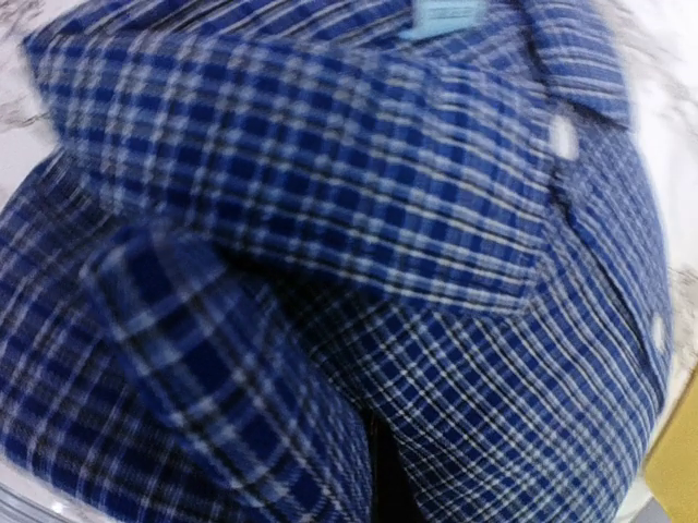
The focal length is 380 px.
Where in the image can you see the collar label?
(442, 16)

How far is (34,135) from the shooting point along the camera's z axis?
0.446 feet

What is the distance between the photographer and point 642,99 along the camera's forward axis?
16.2 centimetres

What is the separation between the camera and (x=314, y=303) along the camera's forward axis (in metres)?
0.082

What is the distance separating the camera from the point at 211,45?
6.3 centimetres

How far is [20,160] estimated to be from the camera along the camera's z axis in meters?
0.138

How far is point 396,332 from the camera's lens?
0.264 feet
